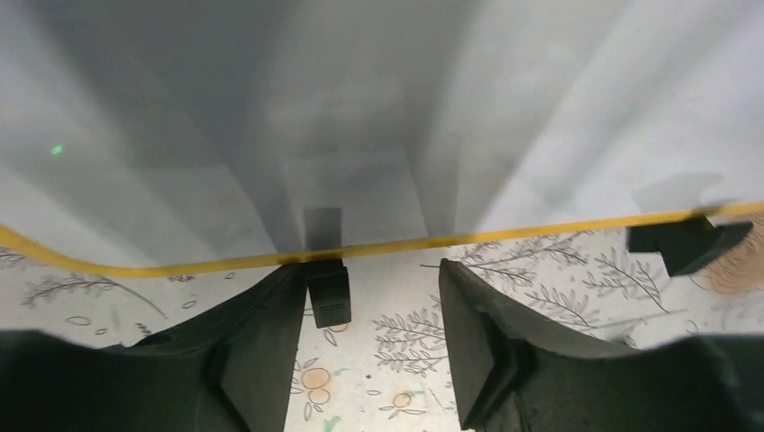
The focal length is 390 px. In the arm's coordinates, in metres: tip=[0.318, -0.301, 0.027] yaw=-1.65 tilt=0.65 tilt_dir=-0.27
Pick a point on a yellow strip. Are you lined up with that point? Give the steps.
Yellow strip: at (14, 240)
Going straight down, the gripper lands at: (373, 256)
Offset right in the picture ~ -0.117 m
Offset up in the picture ~ 0.019 m
Picture right, in the arm's axes = (cos(yaw), sin(yaw)) = (cos(-1.65), sin(-1.65)) = (-0.079, -0.997)
Picture up, in the arm's axes = (-sin(yaw), cos(yaw)) = (0.997, -0.079)
Move = offset right * picture right + offset up * picture up = -0.117 * (-0.079, -0.997) + 0.019 * (0.997, -0.079) = (0.028, 0.115) m
Target = tip + move = (0.318, -0.301) + (0.028, 0.115) = (0.346, -0.186) m
Length of the move = sqrt(0.028**2 + 0.115**2) = 0.118 m
Lined up (within 0.02 m)? 0.118 >= 0.02, so no
